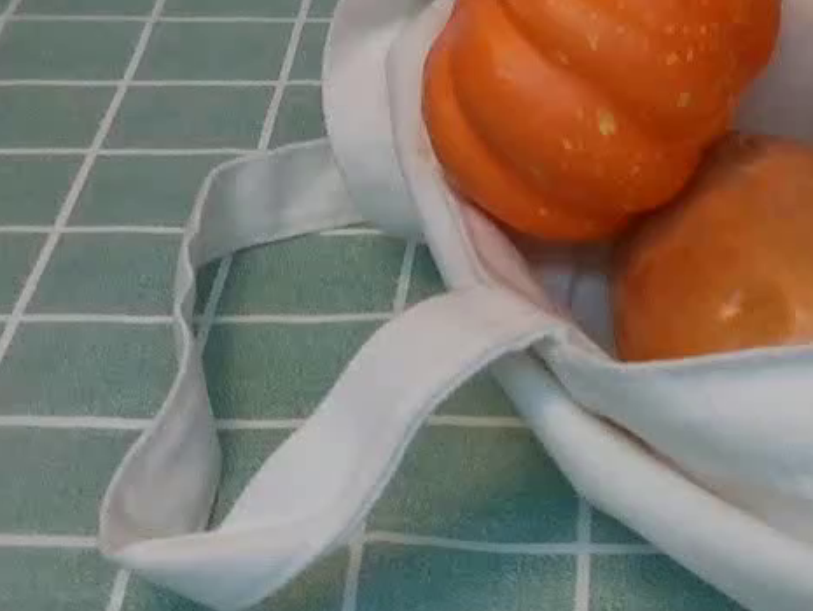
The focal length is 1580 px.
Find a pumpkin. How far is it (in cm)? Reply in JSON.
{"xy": [602, 49], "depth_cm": 29.2}
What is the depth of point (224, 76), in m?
0.47
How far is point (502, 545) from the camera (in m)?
0.33
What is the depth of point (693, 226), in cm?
30.8
